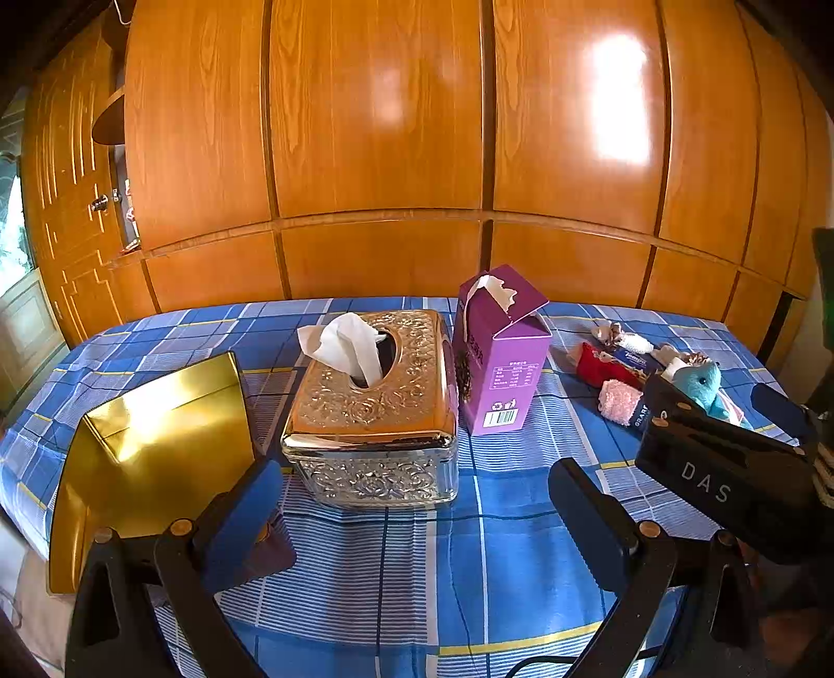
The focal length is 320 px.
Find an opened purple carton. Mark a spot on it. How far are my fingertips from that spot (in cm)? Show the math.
Where the fingertips would meet: pixel (414, 447), depth ≈ 13.1 cm
Opened purple carton: pixel (498, 354), depth ≈ 25.9 cm
Forward = object depth - fingertip depth = 25.9 - 13.1 = 12.8 cm
Right of the fingertips ≈ 7.0 cm
Down from the fingertips ≈ -4.3 cm
Straight-line distance = √(forward² + right² + down²) = √(12.8² + 7.0² + (-4.3)²) = 15.2 cm
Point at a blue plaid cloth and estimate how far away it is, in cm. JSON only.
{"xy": [395, 564], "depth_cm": 20.8}
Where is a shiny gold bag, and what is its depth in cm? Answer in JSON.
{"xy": [151, 449], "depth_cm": 29.1}
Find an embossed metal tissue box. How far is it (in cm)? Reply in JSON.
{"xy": [373, 411], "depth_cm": 20.4}
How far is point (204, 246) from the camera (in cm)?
53.3
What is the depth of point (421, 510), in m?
0.25
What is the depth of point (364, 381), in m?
0.23
